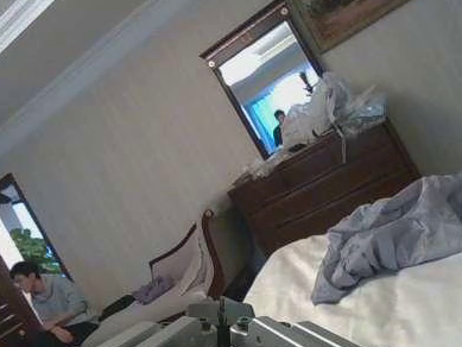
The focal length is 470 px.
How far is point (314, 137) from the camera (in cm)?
318.7
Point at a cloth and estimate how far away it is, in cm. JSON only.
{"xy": [62, 298], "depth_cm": 387.8}
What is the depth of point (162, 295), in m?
3.827
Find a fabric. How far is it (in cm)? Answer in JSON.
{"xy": [442, 215], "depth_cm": 104.7}
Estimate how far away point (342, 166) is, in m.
3.013
